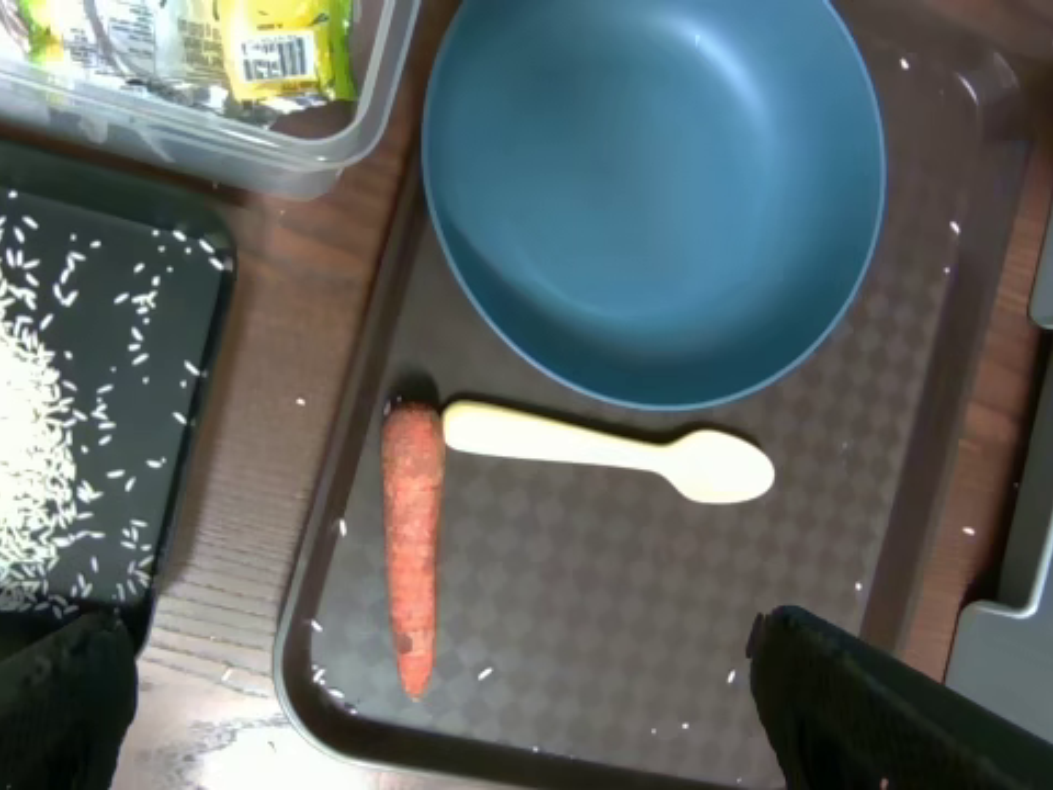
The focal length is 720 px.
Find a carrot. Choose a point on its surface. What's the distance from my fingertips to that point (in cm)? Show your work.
Where the fingertips would meet: pixel (430, 648), depth ≈ 9.5 cm
Carrot: pixel (415, 450), depth ≈ 29.0 cm
Forward = object depth - fingertip depth = 29.0 - 9.5 = 19.5 cm
Right of the fingertips ≈ -0.8 cm
Down from the fingertips ≈ -1.2 cm
Distance = sqrt(forward^2 + right^2 + down^2) = sqrt(19.5^2 + (-0.8)^2 + (-1.2)^2) = 19.6 cm
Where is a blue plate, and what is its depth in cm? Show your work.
Position in the image: (654, 145)
Edges: (431, 205), (882, 205)
Apparent size = 882 - 431 = 451 px
Real size ≈ 19.3 cm
Distance = focal length * real size / apparent size = 720 * 19.3 / 451 = 30.8 cm
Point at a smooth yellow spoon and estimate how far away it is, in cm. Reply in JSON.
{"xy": [711, 464], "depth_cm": 33.2}
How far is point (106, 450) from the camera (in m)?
0.29
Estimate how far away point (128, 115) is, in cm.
24.0
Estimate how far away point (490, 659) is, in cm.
32.5
